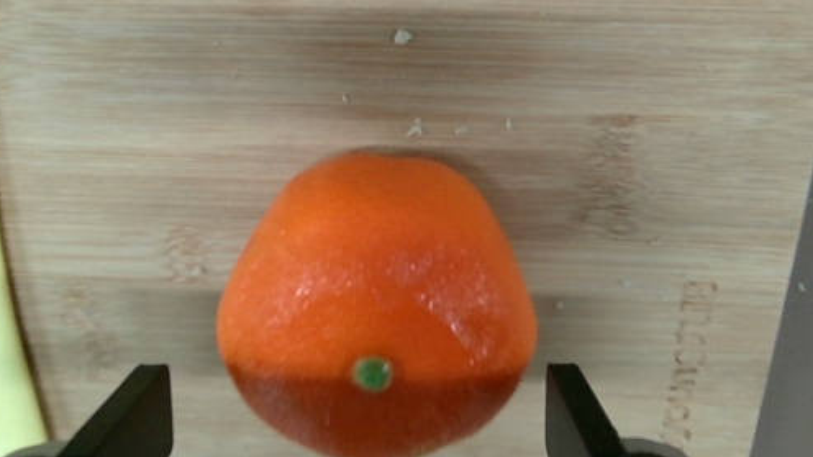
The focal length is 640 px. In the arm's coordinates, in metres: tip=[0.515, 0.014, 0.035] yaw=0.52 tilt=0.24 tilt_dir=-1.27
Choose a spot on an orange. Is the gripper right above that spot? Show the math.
Orange: at (374, 328)
Spot straight below the gripper: (360, 378)
Gap right in the image ≈ 0.007 m
Gap up in the image ≈ 0.034 m
Image right, in the arm's axes = (cos(yaw), sin(yaw)) = (cos(0.52), sin(0.52)) = (0.868, 0.497)
Image up, in the arm's axes = (-sin(yaw), cos(yaw)) = (-0.497, 0.868)
Move = gap right × image right + gap up × image up = 0.007 × (0.868, 0.497) + 0.034 × (-0.497, 0.868) = (-0.011, 0.033) m
Goal = tip + move = (0.515, 0.014) + (-0.011, 0.033) = (0.504, 0.047) m
Distance to move = √((-0.011)² + 0.033²) = 0.035 m
Lined up (within 0.02 m)? 0.035 ≥ 0.02, so no
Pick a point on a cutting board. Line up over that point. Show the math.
Cutting board: at (361, 148)
Spot straight below the gripper: (360, 378)
Gap right in the image ≈ -0.001 m
Gap up in the image ≈ 0.052 m
Image right, in the arm's axes = (cos(yaw), sin(yaw)) = (cos(0.52), sin(0.52)) = (0.868, 0.497)
Image up, in the arm's axes = (-sin(yaw), cos(yaw)) = (-0.497, 0.868)
Move = gap right × image right + gap up × image up = -0.001 × (0.868, 0.497) + 0.052 × (-0.497, 0.868) = (-0.027, 0.045) m
Goal = tip + move = (0.515, 0.014) + (-0.027, 0.045) = (0.488, 0.059) m
Distance to move = √((-0.027)² + 0.045²) = 0.052 m
Already lined up (within 0.02 m)? 0.052 ≥ 0.02, so no
